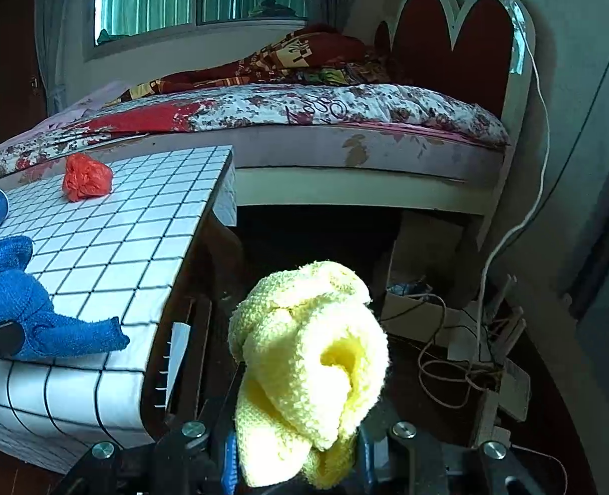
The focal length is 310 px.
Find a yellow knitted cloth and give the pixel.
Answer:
(310,363)

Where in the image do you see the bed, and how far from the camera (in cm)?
(303,113), 61.0 cm

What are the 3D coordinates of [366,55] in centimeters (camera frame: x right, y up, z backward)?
(28.4, 89.4, -120.3)

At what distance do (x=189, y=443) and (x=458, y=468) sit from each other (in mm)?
72

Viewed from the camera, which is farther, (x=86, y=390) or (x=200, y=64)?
(x=200, y=64)

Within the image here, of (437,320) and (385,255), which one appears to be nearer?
(437,320)

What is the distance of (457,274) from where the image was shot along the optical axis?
79.6 centimetres

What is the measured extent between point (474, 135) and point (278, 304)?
0.766 metres

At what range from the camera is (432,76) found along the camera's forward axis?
3.322ft

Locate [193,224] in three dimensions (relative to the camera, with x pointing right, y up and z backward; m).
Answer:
(-0.110, 0.025, -0.292)

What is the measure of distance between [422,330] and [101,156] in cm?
86.5

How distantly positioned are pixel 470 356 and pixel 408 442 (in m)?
0.710

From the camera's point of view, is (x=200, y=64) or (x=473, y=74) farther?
(x=200, y=64)

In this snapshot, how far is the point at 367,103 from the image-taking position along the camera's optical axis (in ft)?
2.094

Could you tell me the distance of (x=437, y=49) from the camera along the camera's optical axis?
94.0cm

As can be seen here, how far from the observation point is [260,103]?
0.613m

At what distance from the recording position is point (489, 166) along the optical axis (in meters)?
0.700

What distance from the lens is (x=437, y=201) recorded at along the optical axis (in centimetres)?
76.2

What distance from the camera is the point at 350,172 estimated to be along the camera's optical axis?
0.696 m
